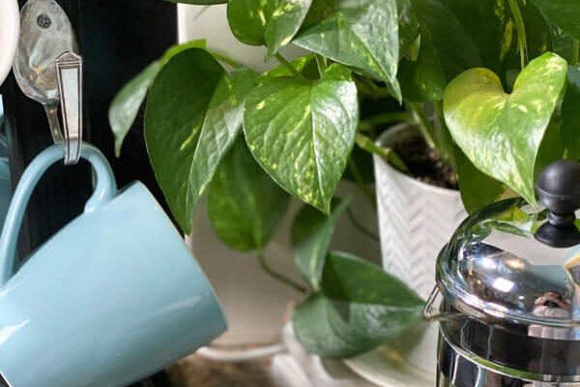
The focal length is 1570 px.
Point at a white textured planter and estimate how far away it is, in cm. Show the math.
Pixel: (413, 239)
Opposite edges: (401, 125), (428, 371)
Size in pixels = √((428 - 401)² + (371 - 125)²) = 247 px
Real size ≈ 13.4 cm
Depth = focal length · real size / size in pixels = 1570 · 13.4 / 247 = 85.2 cm
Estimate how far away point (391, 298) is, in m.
0.884
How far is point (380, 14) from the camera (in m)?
0.658
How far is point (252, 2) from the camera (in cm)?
68.0
